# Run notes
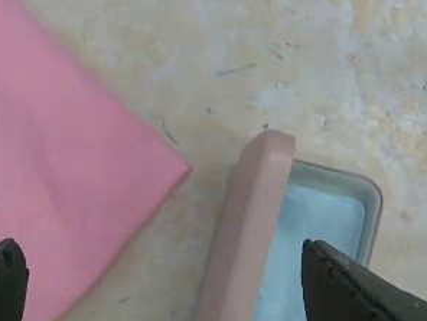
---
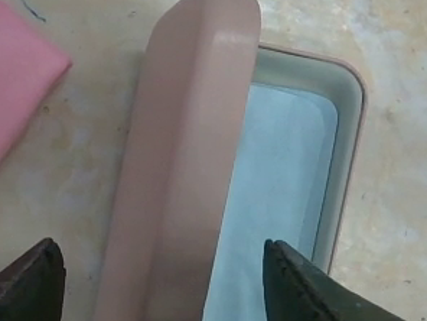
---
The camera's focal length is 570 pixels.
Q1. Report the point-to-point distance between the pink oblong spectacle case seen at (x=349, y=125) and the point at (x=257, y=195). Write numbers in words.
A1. Five centimetres

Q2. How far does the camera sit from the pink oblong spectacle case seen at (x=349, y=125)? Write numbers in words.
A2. Twenty-three centimetres

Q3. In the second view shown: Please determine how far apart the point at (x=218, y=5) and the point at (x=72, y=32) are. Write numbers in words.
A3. Nine centimetres

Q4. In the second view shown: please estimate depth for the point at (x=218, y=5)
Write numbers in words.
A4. Fourteen centimetres

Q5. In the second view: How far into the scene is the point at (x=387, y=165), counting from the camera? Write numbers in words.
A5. Twenty-three centimetres

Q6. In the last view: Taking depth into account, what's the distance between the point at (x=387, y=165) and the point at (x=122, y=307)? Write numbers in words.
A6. Thirteen centimetres

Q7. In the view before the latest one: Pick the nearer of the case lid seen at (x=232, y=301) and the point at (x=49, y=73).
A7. The case lid seen at (x=232, y=301)

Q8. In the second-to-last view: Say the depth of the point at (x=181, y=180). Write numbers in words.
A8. Thirty-three centimetres

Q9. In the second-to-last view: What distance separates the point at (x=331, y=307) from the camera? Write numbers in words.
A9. Twelve centimetres

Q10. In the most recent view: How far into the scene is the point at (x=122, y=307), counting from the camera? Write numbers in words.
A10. Fifteen centimetres

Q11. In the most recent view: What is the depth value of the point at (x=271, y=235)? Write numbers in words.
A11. Twenty-two centimetres

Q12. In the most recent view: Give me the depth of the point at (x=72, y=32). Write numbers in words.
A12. Twenty-one centimetres

